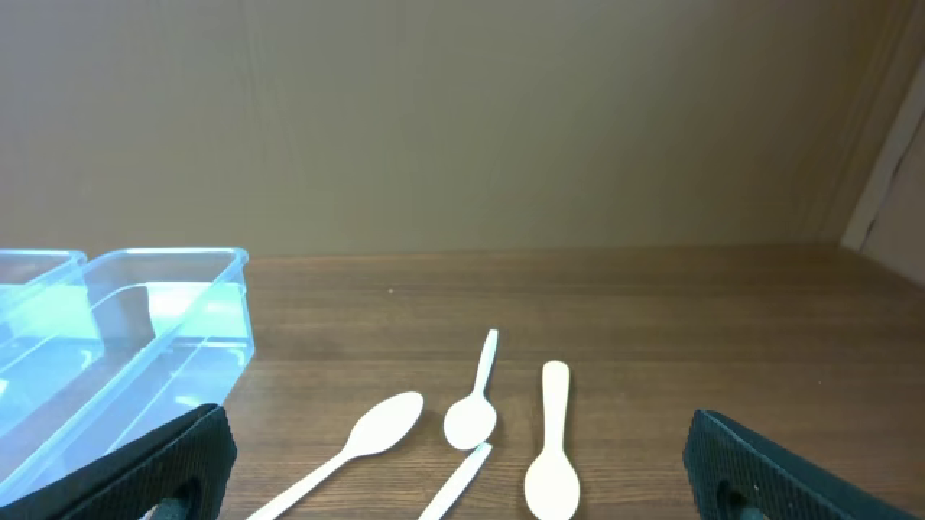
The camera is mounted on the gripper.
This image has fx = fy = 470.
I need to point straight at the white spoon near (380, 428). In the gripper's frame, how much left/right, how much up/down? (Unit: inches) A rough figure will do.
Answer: left 2, then down 7
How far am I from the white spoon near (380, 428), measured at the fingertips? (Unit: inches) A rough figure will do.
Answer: 11
